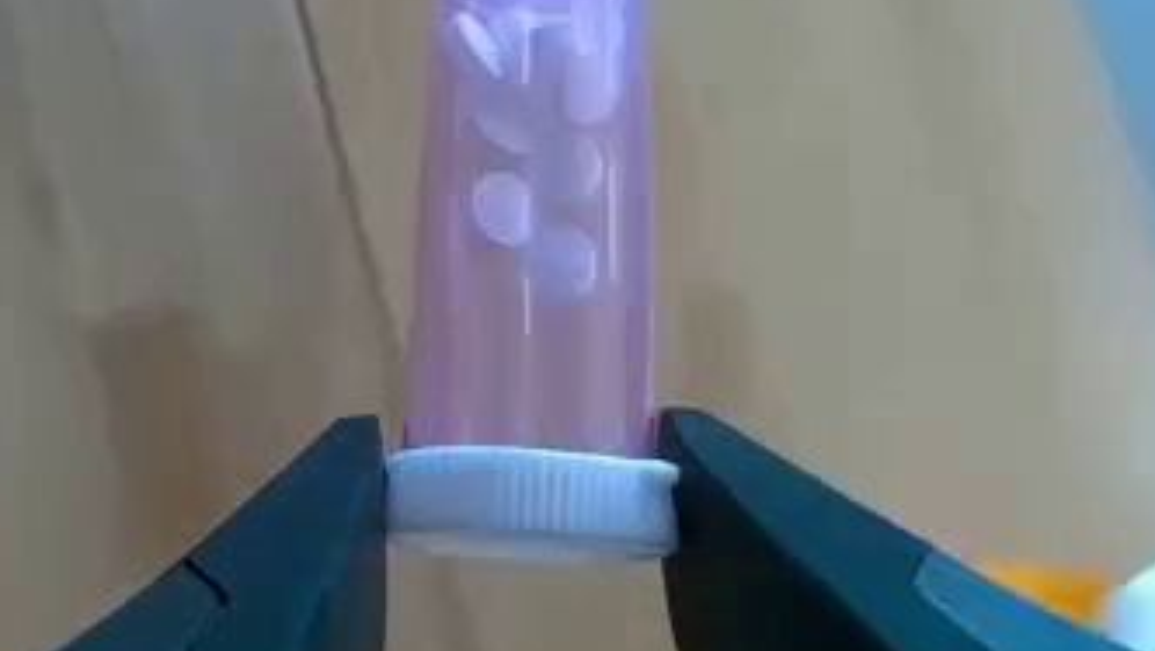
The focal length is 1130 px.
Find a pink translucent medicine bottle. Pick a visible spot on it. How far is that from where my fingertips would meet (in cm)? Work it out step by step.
Where the fingertips would meet: at (535, 458), depth: about 10.9 cm
Pink translucent medicine bottle: at (523, 471), depth: about 9.3 cm
Ahead = object depth - fingertip depth = 9.3 - 10.9 = -1.6 cm
Right of the fingertips: about -0.3 cm
Down from the fingertips: about -0.2 cm
Total distance = sqrt(ahead^2 + right^2 + down^2) = sqrt((-1.6)^2 + (-0.3)^2 + (-0.2)^2) = 1.6 cm
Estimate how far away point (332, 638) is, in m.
0.072
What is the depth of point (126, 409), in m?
0.374
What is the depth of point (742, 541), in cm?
8.2
